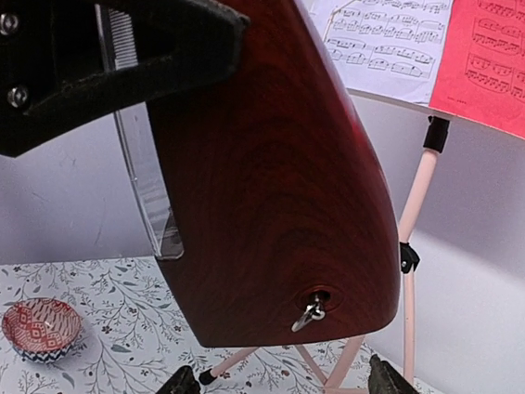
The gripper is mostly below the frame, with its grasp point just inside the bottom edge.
how far is the pink tripod music stand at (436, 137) in front of gripper along the direction its pointing Answer: roughly 10.5 inches
does the gripper need to shift left to line up with the pink tripod music stand
Reply YES or NO. Answer: NO
